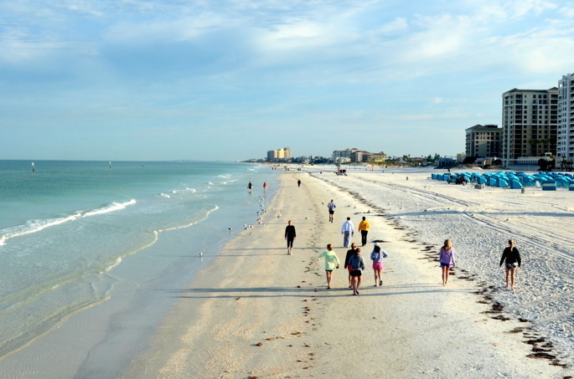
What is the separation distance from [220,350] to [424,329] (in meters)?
4.18

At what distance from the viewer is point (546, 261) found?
17.8m

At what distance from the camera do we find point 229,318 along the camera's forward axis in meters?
12.3

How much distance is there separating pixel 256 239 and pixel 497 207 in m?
20.8

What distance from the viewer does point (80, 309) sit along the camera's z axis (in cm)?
1312

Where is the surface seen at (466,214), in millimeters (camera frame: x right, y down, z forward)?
(10477, 1495, 32938)

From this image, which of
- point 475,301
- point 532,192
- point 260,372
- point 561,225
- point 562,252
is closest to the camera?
point 260,372

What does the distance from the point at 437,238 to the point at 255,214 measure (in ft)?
53.1

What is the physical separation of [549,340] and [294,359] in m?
4.80

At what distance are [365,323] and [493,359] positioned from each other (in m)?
2.80

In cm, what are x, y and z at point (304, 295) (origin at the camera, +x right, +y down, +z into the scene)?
(42, 279, 1416)

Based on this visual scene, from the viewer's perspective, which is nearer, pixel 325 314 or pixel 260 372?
pixel 260 372

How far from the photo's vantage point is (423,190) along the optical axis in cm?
6185

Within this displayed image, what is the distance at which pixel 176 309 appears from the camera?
13.1m

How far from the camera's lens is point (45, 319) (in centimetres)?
1220

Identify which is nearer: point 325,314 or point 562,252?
point 325,314

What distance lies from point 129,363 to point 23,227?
22.1 metres

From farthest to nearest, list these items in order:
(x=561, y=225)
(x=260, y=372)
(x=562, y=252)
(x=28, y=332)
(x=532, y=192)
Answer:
(x=532, y=192) → (x=561, y=225) → (x=562, y=252) → (x=28, y=332) → (x=260, y=372)

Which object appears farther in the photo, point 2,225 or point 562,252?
point 2,225

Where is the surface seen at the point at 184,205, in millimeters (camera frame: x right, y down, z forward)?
(-8767, 1367, 44908)

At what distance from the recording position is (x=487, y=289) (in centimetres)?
1454

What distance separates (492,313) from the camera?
12.3 metres

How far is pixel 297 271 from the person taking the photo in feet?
56.9
